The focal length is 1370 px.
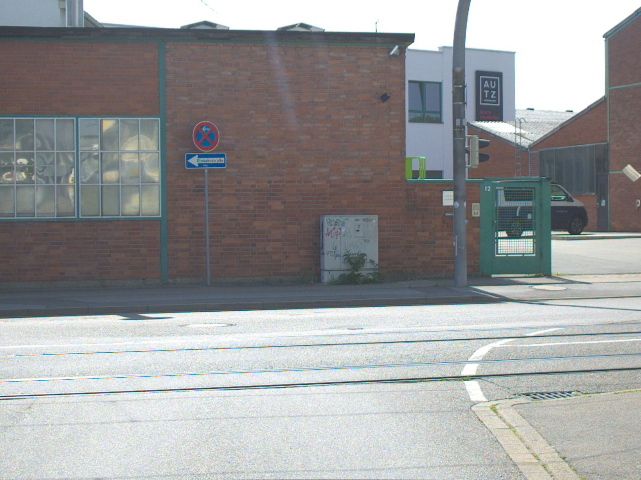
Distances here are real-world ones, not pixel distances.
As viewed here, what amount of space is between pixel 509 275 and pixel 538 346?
1443 cm

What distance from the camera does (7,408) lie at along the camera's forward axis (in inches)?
388

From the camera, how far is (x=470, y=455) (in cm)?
801

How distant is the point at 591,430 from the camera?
345 inches

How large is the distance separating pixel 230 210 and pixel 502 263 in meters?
5.88

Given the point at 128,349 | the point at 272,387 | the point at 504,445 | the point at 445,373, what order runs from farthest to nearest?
the point at 128,349
the point at 445,373
the point at 272,387
the point at 504,445

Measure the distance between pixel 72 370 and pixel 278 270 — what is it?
15677 mm

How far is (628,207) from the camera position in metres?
49.8

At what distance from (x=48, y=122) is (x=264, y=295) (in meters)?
6.04

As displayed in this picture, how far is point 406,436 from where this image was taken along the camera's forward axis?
28.2ft

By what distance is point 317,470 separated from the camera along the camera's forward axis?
24.8 feet

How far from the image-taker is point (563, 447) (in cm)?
832

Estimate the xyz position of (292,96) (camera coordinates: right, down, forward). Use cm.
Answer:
(-57, -288, 2772)

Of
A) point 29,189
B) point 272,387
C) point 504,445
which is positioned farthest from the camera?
point 29,189

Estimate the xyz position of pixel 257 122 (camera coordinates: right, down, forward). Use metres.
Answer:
(-1.27, -2.35, 27.54)

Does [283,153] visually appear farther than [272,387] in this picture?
Yes

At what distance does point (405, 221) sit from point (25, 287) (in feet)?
25.8

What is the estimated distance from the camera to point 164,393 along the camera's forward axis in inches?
421

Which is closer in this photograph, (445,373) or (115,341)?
(445,373)

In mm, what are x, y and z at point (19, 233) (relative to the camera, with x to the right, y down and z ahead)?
(-5840, -120, 26637)

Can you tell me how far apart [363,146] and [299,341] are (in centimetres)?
1387

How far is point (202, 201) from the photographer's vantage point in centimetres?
2739

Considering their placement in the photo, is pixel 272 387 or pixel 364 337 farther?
pixel 364 337
